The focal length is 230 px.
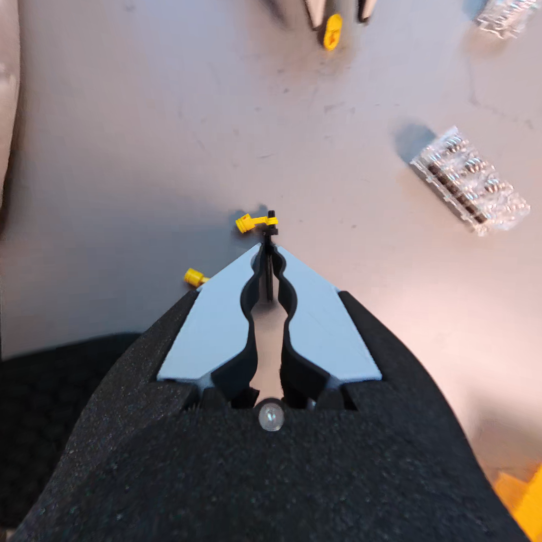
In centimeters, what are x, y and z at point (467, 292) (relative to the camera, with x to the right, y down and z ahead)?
(13.1, 1.4, 15.2)

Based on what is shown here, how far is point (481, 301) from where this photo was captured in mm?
152

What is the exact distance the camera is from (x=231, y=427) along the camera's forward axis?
50mm

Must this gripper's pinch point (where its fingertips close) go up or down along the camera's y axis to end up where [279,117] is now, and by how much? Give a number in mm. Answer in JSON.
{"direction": "up", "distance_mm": 83}

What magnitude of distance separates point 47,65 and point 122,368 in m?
0.208

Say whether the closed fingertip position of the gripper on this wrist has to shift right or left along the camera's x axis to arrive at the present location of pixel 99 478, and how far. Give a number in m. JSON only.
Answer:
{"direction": "left", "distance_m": 0.032}

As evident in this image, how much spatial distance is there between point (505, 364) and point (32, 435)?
1.067ft

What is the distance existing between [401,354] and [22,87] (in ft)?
0.863

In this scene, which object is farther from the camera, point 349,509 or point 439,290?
point 439,290

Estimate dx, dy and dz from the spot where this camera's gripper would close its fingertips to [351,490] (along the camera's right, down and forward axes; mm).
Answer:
(15, 54, -111)

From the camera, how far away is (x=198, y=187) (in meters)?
0.152

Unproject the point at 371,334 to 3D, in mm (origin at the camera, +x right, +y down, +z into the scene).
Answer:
(34, 21, 77)

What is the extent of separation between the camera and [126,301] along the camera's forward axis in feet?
0.534

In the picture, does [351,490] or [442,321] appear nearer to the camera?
[351,490]

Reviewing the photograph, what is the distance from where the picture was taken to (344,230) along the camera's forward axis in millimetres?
151

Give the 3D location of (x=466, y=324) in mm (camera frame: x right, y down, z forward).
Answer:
(132, 36, 154)

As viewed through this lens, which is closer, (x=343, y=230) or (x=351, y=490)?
(x=351, y=490)

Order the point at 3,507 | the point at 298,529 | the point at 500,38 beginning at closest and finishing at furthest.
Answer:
the point at 298,529, the point at 500,38, the point at 3,507

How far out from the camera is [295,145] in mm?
147

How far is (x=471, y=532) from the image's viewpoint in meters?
0.037

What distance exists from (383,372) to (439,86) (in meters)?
0.175

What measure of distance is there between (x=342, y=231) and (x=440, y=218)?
0.207 ft

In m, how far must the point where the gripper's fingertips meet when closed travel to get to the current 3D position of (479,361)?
0.162

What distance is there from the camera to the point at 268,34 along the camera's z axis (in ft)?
0.459

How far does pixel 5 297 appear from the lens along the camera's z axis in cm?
16.6

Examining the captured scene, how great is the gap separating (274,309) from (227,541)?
0.124 metres

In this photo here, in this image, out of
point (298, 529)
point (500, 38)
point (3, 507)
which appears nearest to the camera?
point (298, 529)
